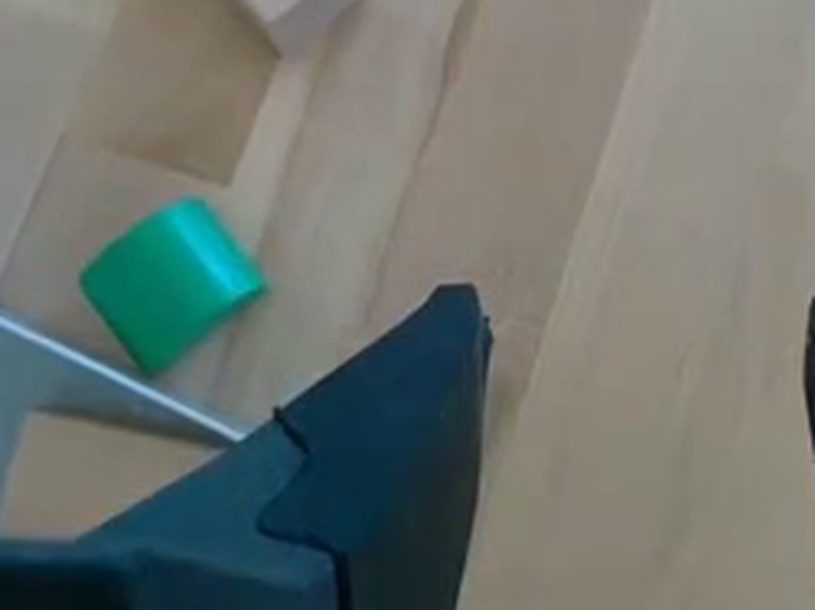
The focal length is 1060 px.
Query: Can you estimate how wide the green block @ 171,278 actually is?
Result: 1.4 inches
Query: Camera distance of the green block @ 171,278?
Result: 10.6 inches
